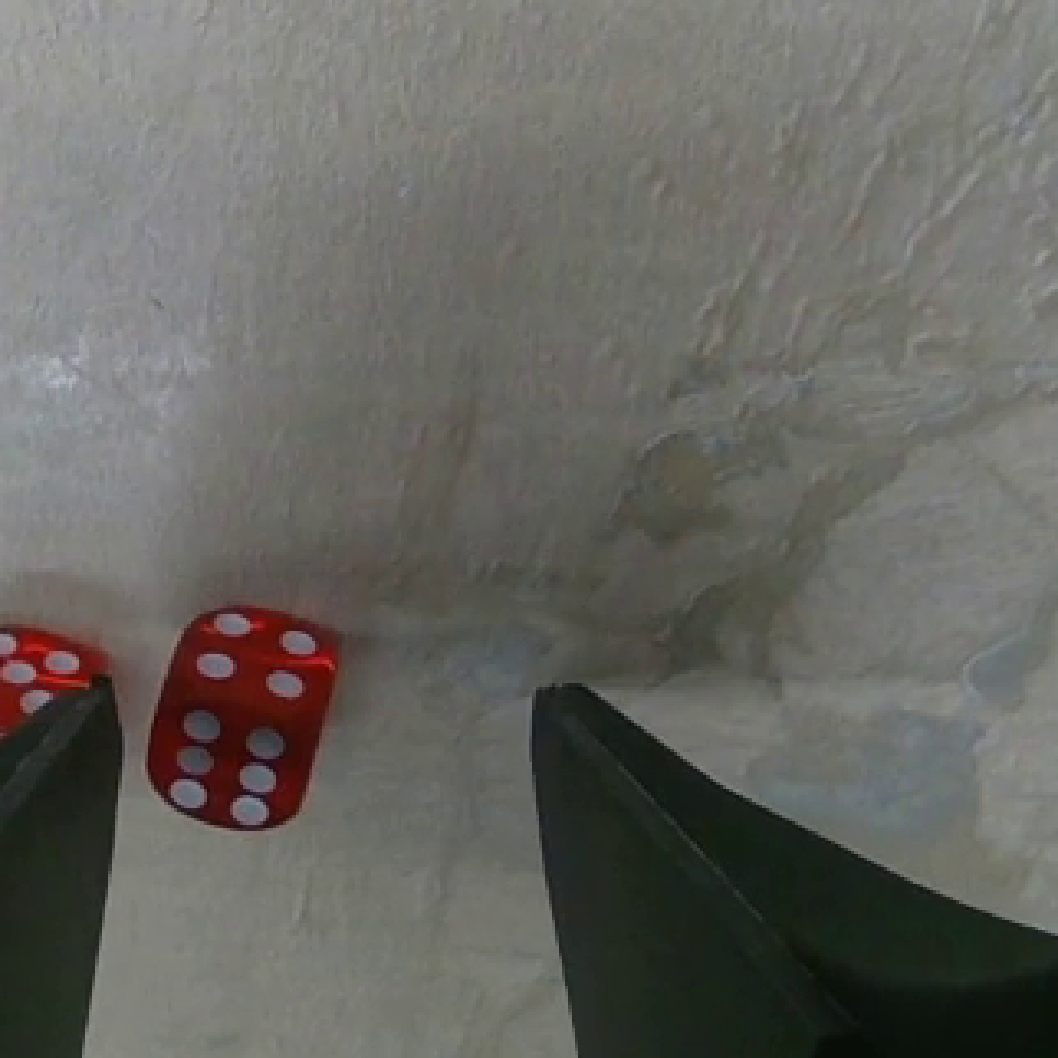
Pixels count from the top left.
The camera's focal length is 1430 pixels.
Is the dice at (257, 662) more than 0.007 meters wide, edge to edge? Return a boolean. true
